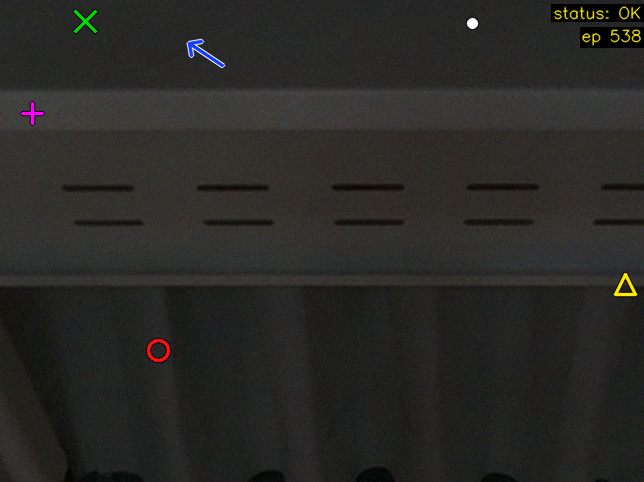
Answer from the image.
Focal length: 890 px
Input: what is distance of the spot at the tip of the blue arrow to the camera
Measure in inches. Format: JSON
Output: {"estimate_in": 16.9}
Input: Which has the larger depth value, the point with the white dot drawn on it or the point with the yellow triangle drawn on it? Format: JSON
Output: {"estimate": "point with the yellow triangle drawn on it"}
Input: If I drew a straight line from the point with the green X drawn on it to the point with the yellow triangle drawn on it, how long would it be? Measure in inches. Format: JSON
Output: {"estimate_in": 14.3}
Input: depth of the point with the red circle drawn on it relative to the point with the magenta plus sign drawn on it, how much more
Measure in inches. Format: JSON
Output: {"estimate_in": 12.2}
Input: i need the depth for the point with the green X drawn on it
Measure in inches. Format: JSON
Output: {"estimate_in": 18.1}
